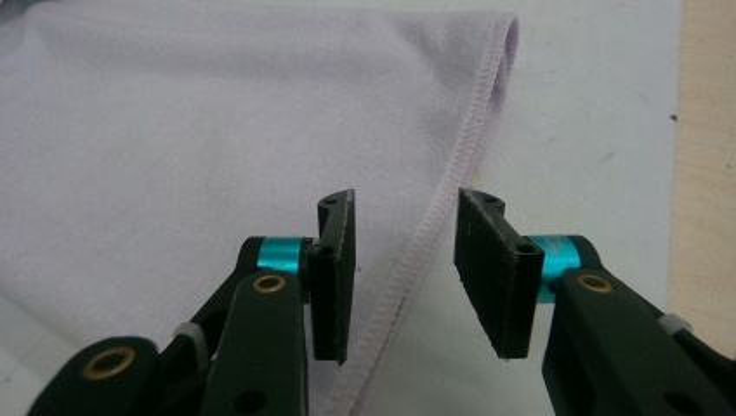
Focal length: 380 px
* **the cloth seen at [216, 130] depth beyond pixel [493, 292]:** 104 millimeters
* **pixel [493, 292]–the cloth seen at [216, 130] distance:** 155 millimeters
* **pixel [519, 269] z distance from camera:** 72 millimeters
* **farther from lens, pixel [78, 73] or pixel [479, 115]:** pixel [78, 73]
